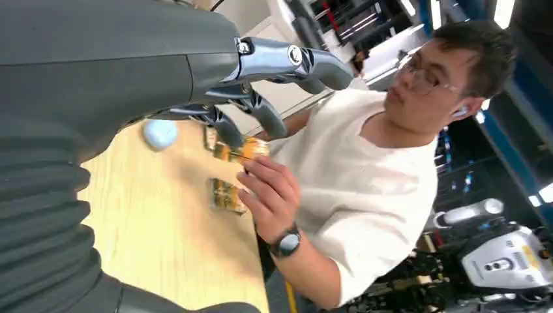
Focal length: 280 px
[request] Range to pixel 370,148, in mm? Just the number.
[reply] 554
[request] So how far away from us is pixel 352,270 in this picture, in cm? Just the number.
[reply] 47.9
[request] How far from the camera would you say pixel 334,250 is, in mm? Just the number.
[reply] 494
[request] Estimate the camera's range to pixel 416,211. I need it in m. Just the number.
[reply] 0.512
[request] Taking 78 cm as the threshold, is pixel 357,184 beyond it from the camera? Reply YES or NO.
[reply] NO
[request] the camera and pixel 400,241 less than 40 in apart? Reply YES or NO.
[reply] YES
